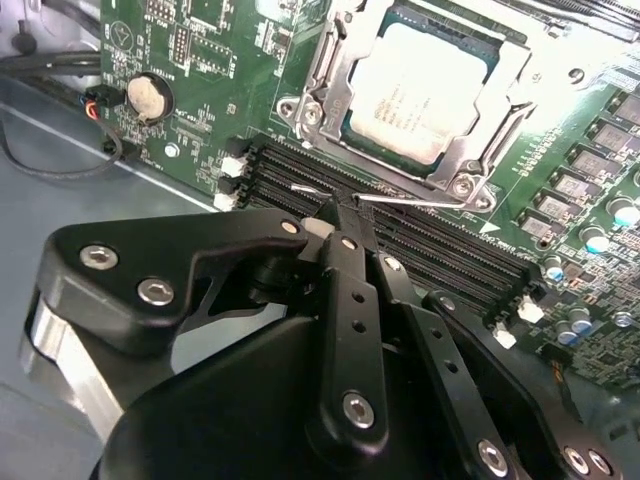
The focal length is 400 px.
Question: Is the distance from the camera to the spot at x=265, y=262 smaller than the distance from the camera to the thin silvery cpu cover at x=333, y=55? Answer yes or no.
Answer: yes

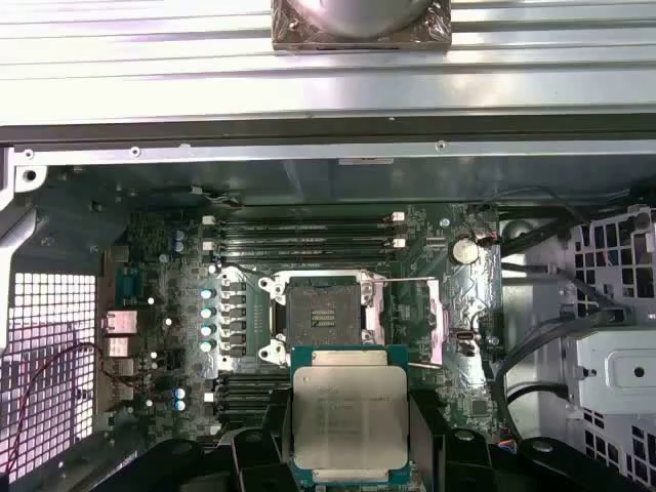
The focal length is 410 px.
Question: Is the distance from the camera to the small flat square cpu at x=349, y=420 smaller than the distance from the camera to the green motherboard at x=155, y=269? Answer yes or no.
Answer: yes

